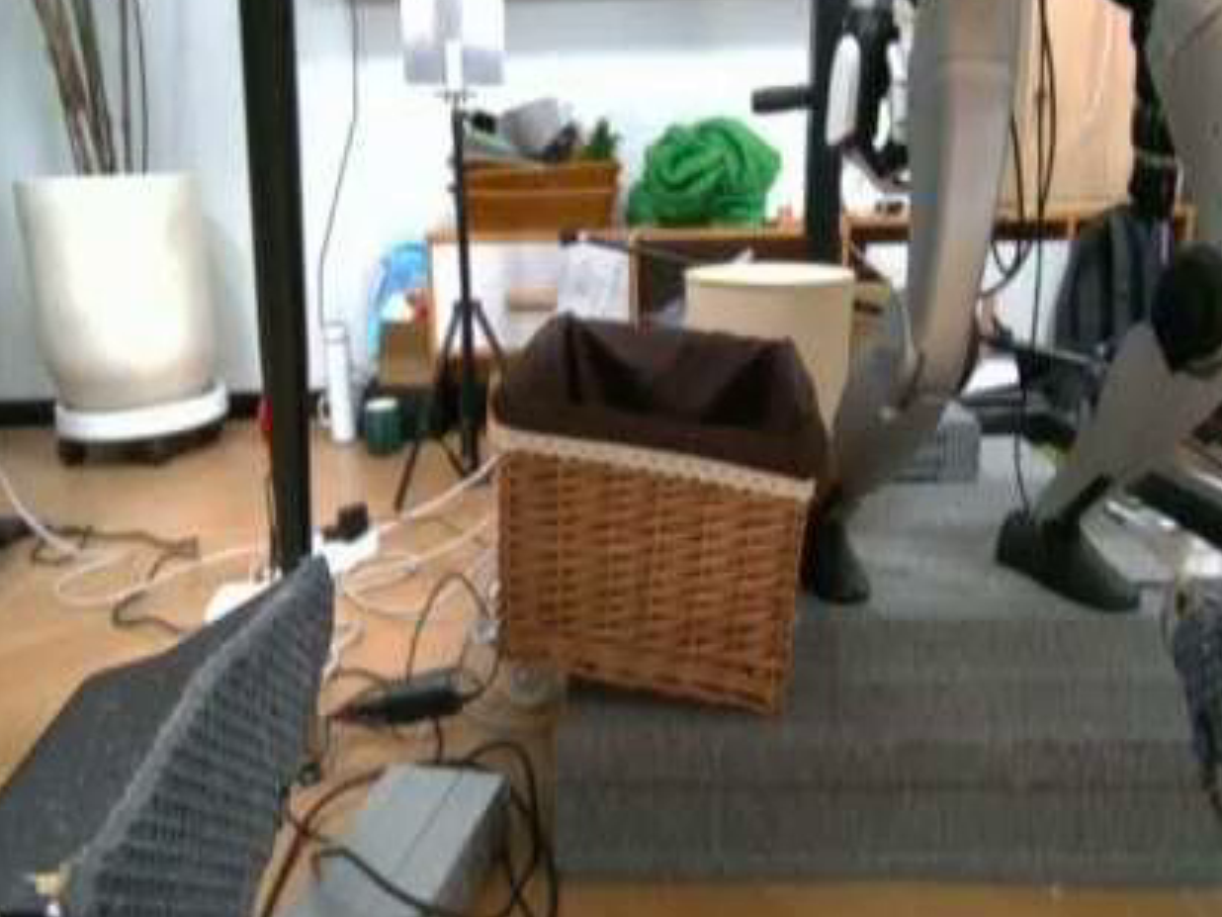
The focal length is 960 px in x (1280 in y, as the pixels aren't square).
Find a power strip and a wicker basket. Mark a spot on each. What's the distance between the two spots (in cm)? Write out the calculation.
Power strip: at (431, 823), depth ≈ 92.8 cm
Wicker basket: at (648, 565), depth ≈ 92.2 cm
Offset across the image ≈ 28.1 cm
Depth offset = 92.8 − 92.2 = 0.6 cm
Distance = √(offset across the image² + depth offset²) = √(28.1² + 0.6²) = 28.1 cm
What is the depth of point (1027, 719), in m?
0.93
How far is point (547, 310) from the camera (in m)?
2.25
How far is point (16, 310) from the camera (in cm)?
257.4
